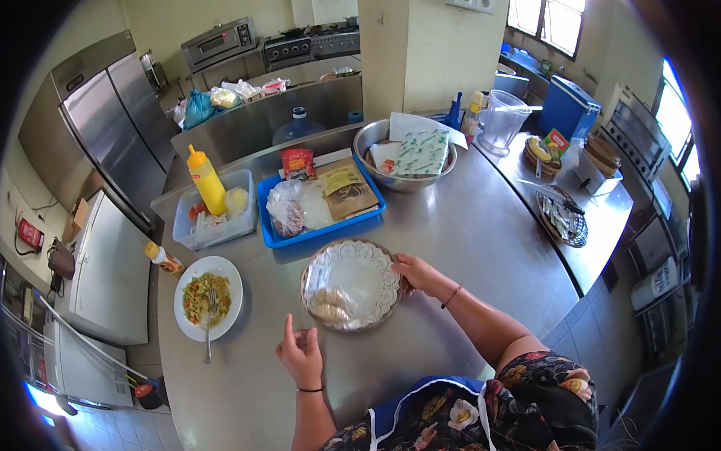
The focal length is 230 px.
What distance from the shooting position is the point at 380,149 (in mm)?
695

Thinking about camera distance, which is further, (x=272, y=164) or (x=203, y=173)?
(x=272, y=164)

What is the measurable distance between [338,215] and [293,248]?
0.481ft

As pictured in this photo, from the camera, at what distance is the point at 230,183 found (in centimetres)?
62.8

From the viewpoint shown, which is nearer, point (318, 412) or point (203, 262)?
point (318, 412)

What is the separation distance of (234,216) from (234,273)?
0.179 metres

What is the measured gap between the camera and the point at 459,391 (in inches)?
8.34

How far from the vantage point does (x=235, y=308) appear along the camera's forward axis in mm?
455

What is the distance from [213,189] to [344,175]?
38.6 centimetres

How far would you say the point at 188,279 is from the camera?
49.5 cm

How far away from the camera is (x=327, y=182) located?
647mm

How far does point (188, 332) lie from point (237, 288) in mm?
184

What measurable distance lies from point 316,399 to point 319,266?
0.290m

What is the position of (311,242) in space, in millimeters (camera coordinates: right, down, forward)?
(-124, 42, 586)

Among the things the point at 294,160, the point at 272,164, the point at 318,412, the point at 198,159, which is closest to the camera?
the point at 318,412

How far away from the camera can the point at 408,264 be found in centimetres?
45.4

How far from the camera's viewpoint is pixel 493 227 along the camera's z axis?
0.596 metres

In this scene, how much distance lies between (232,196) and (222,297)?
0.286m

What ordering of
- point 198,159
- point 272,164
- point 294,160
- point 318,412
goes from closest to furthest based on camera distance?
1. point 318,412
2. point 198,159
3. point 294,160
4. point 272,164

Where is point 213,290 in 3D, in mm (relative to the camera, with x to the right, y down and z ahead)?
(-374, 164, 489)

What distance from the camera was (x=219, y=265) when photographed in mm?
522

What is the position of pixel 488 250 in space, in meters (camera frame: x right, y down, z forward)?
(0.343, 0.064, 0.555)
